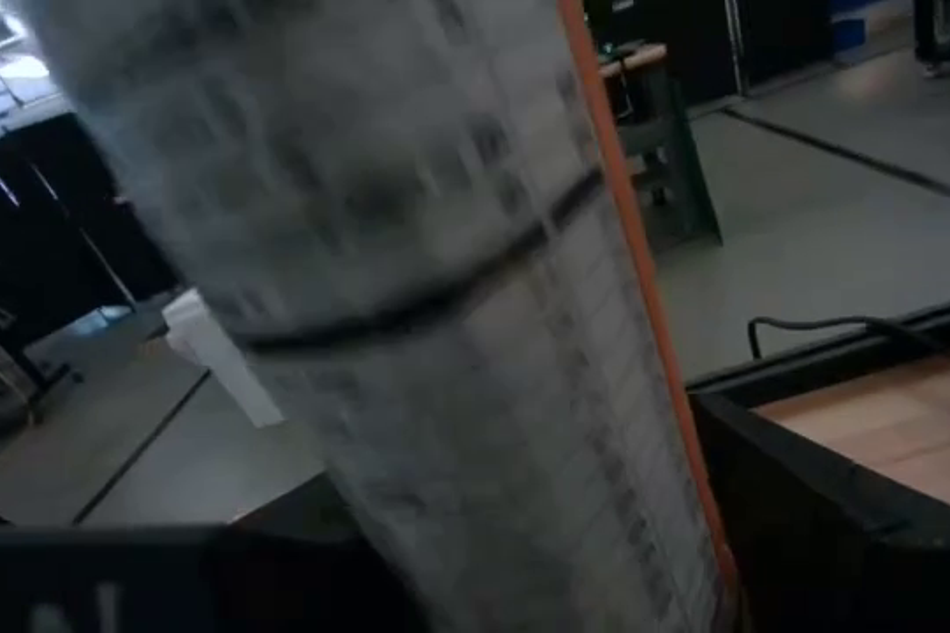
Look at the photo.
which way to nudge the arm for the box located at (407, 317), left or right left
